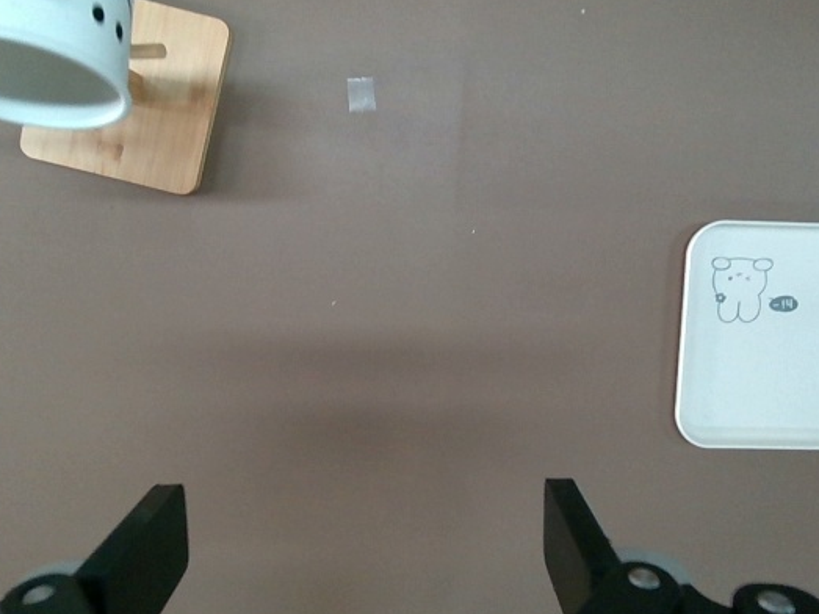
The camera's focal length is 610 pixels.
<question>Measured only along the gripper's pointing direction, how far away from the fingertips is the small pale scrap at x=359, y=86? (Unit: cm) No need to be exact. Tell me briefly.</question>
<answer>40 cm more.</answer>
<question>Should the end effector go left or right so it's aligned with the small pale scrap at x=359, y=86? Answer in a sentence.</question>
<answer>That's left.</answer>
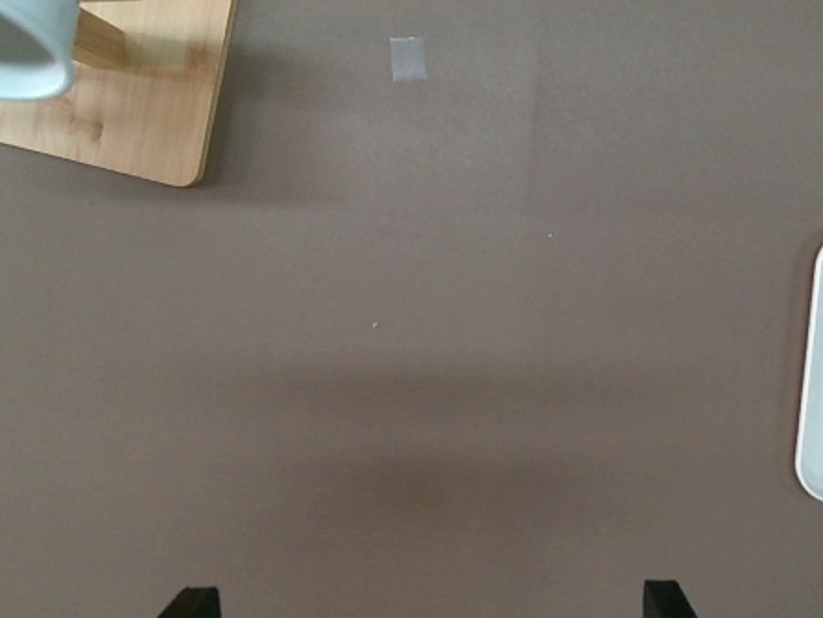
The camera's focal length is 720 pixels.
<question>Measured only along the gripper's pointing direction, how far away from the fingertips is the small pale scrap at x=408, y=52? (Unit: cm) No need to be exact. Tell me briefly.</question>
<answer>36 cm more.</answer>
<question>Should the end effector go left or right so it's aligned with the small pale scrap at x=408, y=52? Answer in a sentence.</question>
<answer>That's left.</answer>
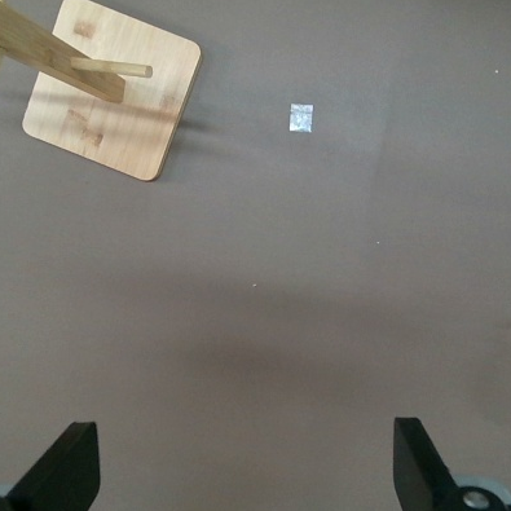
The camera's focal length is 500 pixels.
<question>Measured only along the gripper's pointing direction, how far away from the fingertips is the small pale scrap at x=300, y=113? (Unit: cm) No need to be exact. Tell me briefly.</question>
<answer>40 cm more.</answer>
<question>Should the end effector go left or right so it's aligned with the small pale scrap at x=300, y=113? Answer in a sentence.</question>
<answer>That's right.</answer>
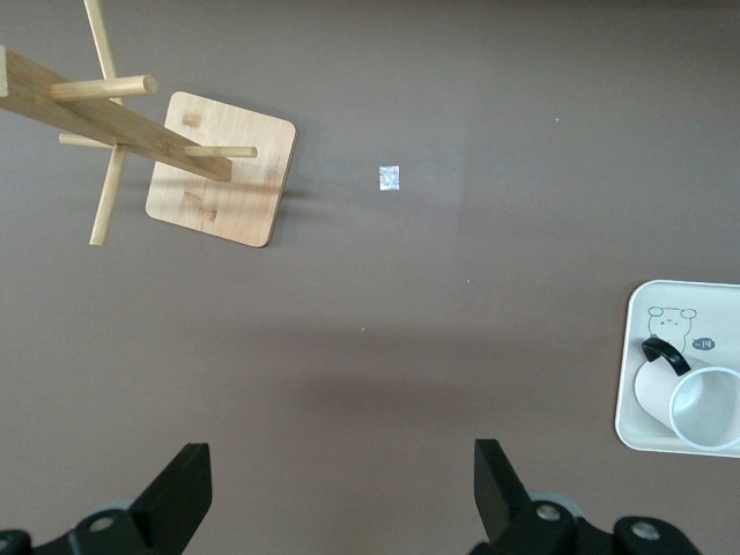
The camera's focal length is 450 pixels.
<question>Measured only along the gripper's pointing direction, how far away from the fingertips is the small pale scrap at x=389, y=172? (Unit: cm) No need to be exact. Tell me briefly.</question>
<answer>41 cm more.</answer>
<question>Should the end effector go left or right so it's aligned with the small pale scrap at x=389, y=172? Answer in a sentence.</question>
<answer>That's right.</answer>
